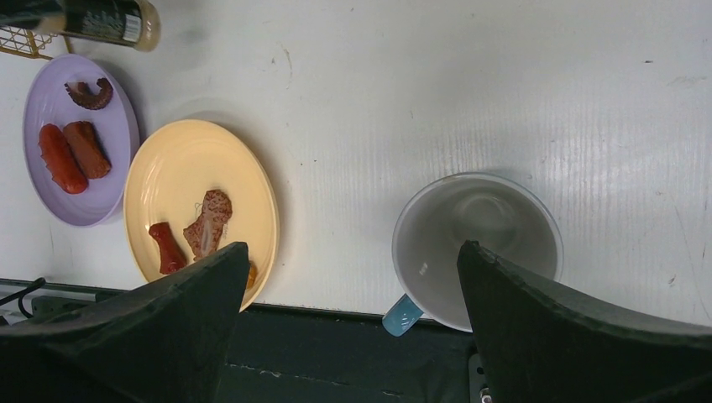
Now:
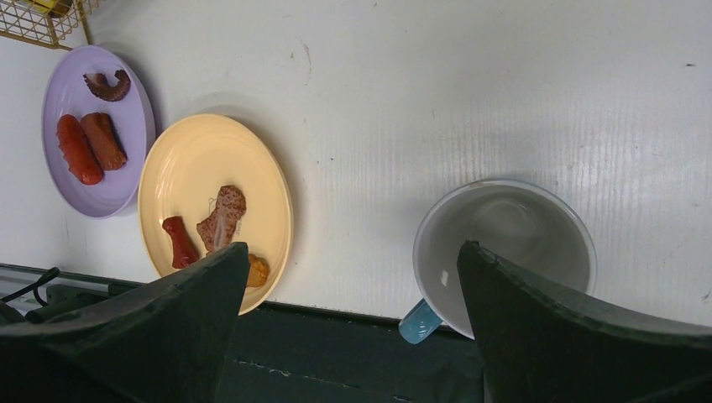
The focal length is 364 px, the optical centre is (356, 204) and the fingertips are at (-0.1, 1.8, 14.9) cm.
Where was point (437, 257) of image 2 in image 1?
[416, 251]
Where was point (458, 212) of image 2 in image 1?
[436, 208]
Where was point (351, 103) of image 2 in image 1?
[332, 105]
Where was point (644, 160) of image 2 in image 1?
[610, 152]
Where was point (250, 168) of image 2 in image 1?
[235, 172]
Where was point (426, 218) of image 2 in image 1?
[403, 213]
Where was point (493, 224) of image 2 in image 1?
[472, 219]
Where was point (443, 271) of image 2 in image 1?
[424, 264]
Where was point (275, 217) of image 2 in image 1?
[261, 219]
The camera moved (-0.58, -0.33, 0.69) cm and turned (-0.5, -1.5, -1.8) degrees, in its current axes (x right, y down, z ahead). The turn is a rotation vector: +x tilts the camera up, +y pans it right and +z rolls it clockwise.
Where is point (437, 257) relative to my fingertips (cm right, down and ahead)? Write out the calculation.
Same point in image 1: (416, 251)
Lens distortion: small
With the camera's turn undone = (416, 251) rotated by (0.5, 1.5, 1.8) degrees = (424, 250)
Parallax in x = 424 − 437 = -13 px
Pixels from centre = 424 − 356 = 68 px
Depth = (focal length × move right − pixels from centre × move ahead) / parallax = (364 × (-0.58) − 68 × 0.69) / (-13) = (-211.12 − 46.92) / (-13) = -258.04 / (-13) = 19.8 cm
Right of the camera = (x − centre x) × depth / focal length = (437 − 356) × 19.8 / 364 = 4.4 cm
Down from the camera = (y − centre y) × depth / focal length = (257 − 204) × 19.8 / 364 = 2.9 cm
Offset = (right, down, depth) − fingertips = (4.4, 2.9, 19.8) − (-0.1, 1.8, 14.9) = (4.5, 1.1, 4.9) cm
Would the fingertips close on that exact spot? no
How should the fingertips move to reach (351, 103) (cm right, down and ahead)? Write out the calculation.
Same point in image 1: (332, 105)
Lens distortion: small
With the camera's turn undone = (332, 105) rotated by (0.5, 1.5, 1.8) degrees = (345, 101)
Parallax in x = 345 − 351 = -6 px, too small to triangulate
Depth by eye ≈ 30.9 cm
Right of the camera = (x − centre x) × depth / focal length = (351 − 356) × 30.9 / 364 = -0.4 cm
Down from the camera = (y − centre y) × depth / focal length = (103 − 204) × 30.9 / 364 = -8.6 cm
Offset = (right, down, depth) − fingertips = (-0.4, -8.6, 30.9) − (-0.1, 1.8, 14.9) = (-0.3, -10.4, 16.0) cm
Would the fingertips close on that exact spot? no
